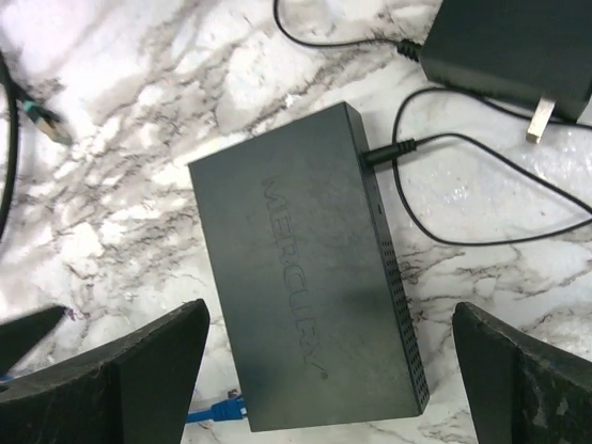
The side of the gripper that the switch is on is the left.
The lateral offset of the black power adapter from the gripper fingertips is 0.080 meters to the right.
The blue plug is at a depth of 0.254 meters.
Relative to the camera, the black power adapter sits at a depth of 0.171 meters.
